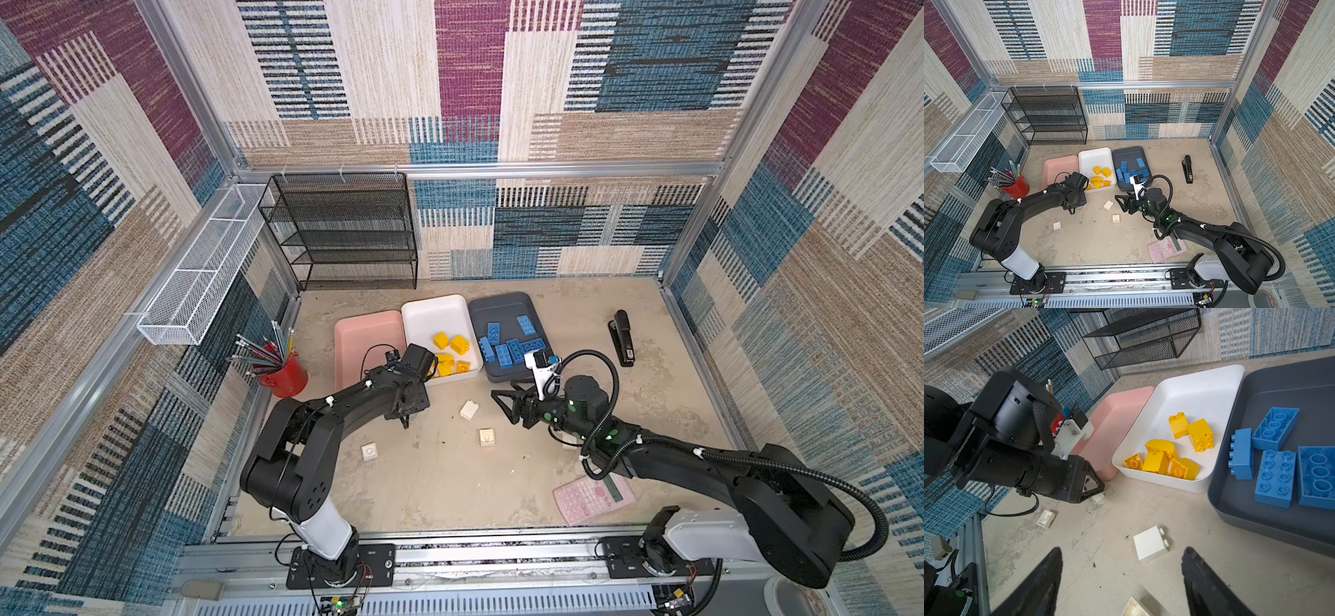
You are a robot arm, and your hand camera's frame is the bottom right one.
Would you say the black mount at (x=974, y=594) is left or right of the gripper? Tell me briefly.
Left, no doubt.
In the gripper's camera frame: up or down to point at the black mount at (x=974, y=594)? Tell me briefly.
Needs to go down.
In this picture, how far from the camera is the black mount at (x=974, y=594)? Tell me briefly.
Maybe 13.5 in.
